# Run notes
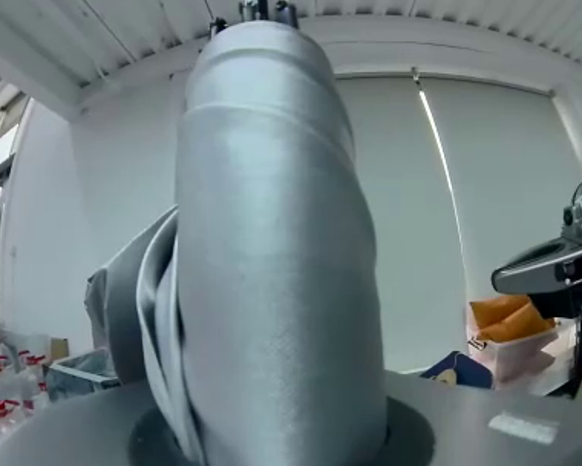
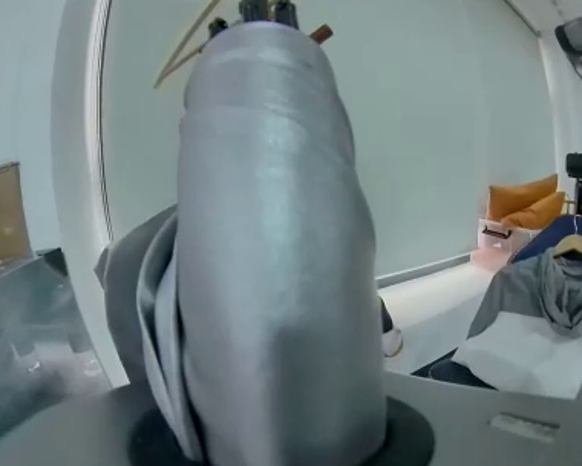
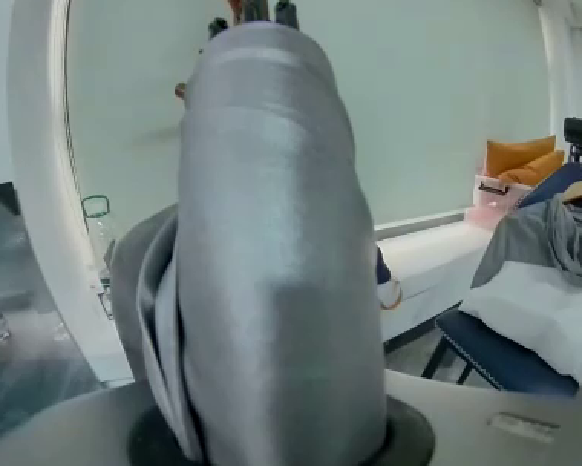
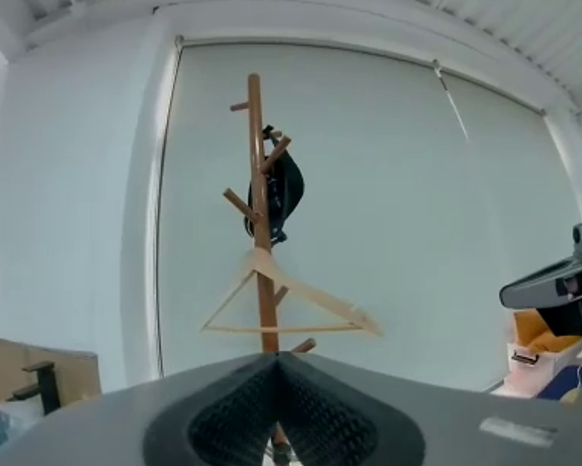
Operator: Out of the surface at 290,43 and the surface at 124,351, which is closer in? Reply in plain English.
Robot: The surface at 290,43 and the surface at 124,351 differ in depth, and the closer of them is the surface at 124,351.
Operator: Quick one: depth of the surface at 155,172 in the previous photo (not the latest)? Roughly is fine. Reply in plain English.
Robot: The z-distance from the camera to the surface at 155,172 in the previous photo (not the latest) is 2 feet.
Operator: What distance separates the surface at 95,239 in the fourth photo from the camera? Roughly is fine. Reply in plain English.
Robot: The distance from the camera to the surface at 95,239 in the fourth photo is 2 feet.
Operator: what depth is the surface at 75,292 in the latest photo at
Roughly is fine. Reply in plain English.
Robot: The surface at 75,292 in the latest photo has a depth from the camera of 2 feet.
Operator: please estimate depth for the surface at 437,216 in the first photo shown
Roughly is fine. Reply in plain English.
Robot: The scene depth at the surface at 437,216 in the first photo shown is 4 feet.
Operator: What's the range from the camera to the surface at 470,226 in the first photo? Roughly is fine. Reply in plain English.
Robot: By my estimate, the surface at 470,226 in the first photo is 4 feet from the camera.
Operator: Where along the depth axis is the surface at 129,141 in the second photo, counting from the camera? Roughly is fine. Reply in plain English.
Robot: The surface at 129,141 in the second photo sits 2 feet from the camera.
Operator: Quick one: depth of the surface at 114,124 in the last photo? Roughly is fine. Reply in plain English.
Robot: Measured from the camera, the surface at 114,124 in the last photo is 2 feet away.
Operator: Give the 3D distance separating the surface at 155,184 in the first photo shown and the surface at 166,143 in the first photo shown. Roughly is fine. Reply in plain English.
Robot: distance from the surface at 155,184 in the first photo shown to the surface at 166,143 in the first photo shown is roughly 1 foot
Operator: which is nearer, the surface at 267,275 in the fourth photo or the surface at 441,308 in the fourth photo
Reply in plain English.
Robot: Depth-wise, of the surface at 267,275 in the fourth photo and the surface at 441,308 in the fourth photo, the nearer is the surface at 267,275 in the fourth photo.
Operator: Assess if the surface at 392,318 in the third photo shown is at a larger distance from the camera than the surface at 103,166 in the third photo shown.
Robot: yes
